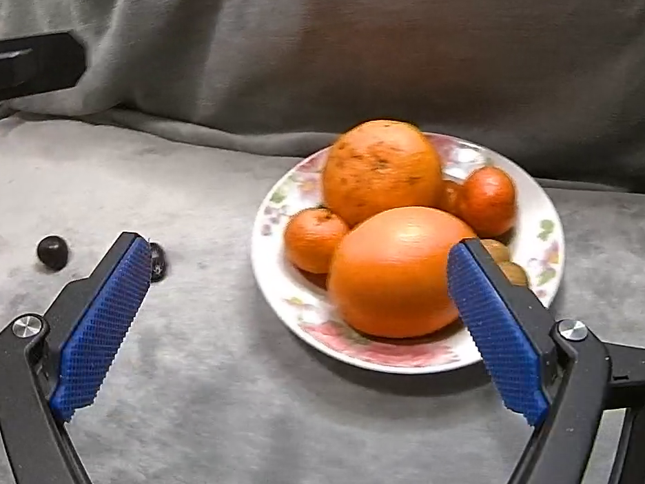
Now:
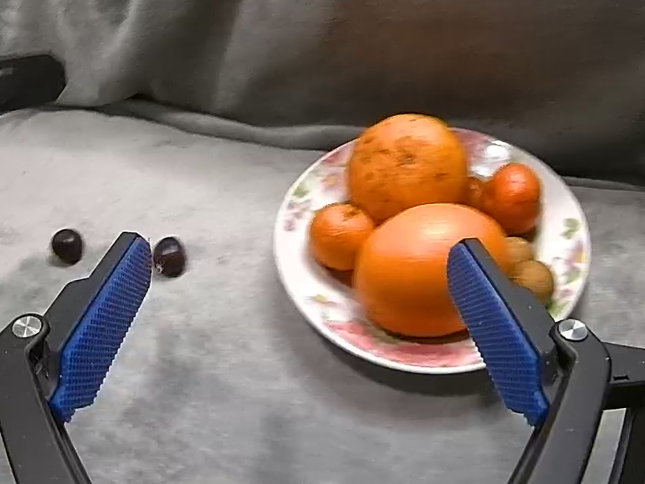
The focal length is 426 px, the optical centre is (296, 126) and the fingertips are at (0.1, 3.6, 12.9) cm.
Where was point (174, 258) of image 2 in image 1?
[157, 263]
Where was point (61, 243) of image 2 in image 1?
[47, 250]
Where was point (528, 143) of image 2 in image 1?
[502, 147]
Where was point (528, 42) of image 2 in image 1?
[501, 46]
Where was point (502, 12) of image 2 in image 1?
[473, 17]
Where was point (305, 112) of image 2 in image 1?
[282, 119]
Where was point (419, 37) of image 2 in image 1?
[391, 44]
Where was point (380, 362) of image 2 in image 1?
[354, 362]
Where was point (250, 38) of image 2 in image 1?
[228, 47]
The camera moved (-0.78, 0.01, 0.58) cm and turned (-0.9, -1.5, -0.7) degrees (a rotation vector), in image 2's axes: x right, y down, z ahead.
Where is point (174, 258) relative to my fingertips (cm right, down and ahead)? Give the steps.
Same point in image 1: (157, 263)
Lens distortion: too large to triangulate
Depth ≈ 24.2 cm
Right of the camera ≈ -7.4 cm
Down from the camera ≈ 8.0 cm
Offset = (right, down, depth) − fingertips = (-7.4, 8.0, 24.2) − (0.1, 3.6, 12.9) = (-7.5, 4.4, 11.3) cm
Would closing now pinch that exact spot? no
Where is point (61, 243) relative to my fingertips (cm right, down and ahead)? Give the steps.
Same point in image 1: (47, 250)
Lens distortion: too large to triangulate
Depth ≈ 25.2 cm
Right of the camera ≈ -16.1 cm
Down from the camera ≈ 8.1 cm
Offset = (right, down, depth) − fingertips = (-16.1, 8.1, 25.2) − (0.1, 3.6, 12.9) = (-16.2, 4.5, 12.3) cm
Would closing now pinch that exact spot? no
